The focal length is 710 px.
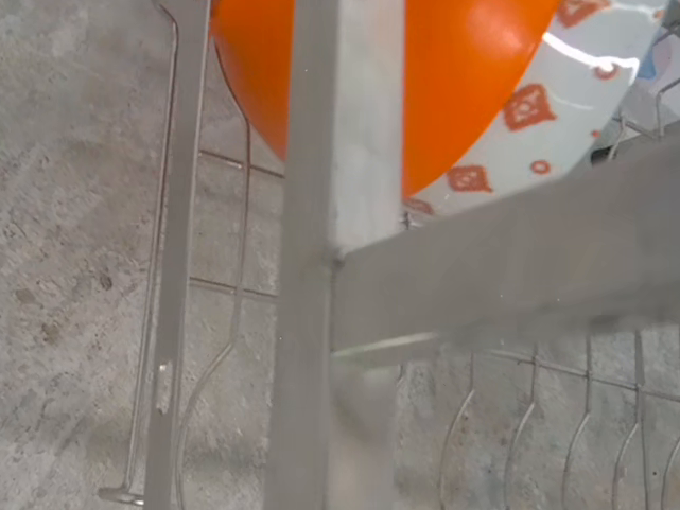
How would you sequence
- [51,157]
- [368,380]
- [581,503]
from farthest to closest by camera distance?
[581,503], [51,157], [368,380]

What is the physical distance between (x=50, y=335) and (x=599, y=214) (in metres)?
0.185

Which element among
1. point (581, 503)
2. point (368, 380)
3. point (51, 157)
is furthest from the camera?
point (581, 503)

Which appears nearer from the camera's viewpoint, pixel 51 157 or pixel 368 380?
pixel 368 380

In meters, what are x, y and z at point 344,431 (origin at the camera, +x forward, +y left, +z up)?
(0.089, 0.000, -0.021)

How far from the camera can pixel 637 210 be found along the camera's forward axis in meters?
0.070

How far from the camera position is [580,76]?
167 millimetres

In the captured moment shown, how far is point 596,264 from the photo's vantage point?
7.1 cm

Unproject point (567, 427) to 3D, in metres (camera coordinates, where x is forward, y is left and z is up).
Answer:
(0.385, -0.108, -0.083)

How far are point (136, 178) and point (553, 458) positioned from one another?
24.5cm

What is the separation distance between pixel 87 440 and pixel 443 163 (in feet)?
0.442

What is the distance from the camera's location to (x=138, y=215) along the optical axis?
0.805 ft

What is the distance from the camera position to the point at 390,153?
0.105m

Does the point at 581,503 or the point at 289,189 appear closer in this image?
the point at 289,189

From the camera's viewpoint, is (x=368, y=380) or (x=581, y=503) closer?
(x=368, y=380)

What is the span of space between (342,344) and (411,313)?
1.0cm

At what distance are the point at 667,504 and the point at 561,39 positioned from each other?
34.3 centimetres

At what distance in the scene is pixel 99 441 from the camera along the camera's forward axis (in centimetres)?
21.8

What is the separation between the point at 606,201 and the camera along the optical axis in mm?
72

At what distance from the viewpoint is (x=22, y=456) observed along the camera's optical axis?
200 millimetres

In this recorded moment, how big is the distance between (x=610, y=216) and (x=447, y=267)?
1.7 cm

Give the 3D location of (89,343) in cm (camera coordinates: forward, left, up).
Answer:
(22.3, 8.3, -2.7)

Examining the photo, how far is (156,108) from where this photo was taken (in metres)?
0.260
